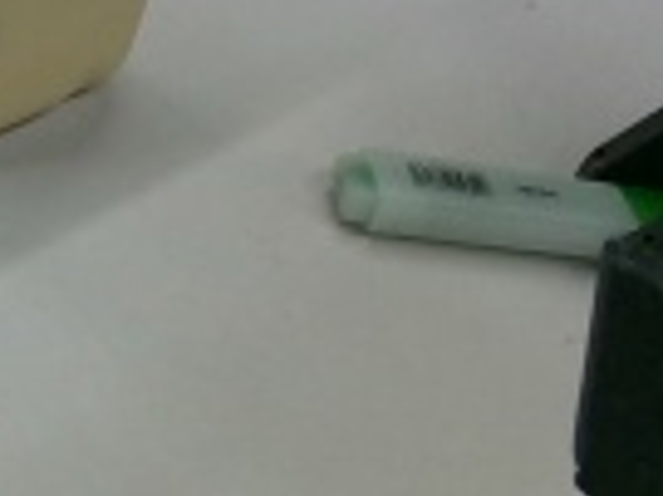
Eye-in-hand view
quick q: the surface at (262,27) farther from cam than the surface at (174,277)? Answer in JSON. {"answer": true}
Is the surface at (321,115) at less than 15 centimetres from the camera? Answer in JSON. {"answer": false}
Range to the surface at (473,424) in cm? Answer in JSON. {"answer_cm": 25.7}
How far does the surface at (321,115) sit from the surface at (262,27) in cm? Answer in JSON. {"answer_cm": 4.8}
What's the depth of the surface at (115,370) in this frame in cm? Answer in JSON. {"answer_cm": 22.8}
What distance separates the surface at (208,105) from the camera in cm? Answer in JSON. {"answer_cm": 31.4}
Tell me the distance between the camera and the surface at (341,326). In cm, please. Answer in JSON. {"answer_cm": 26.5}
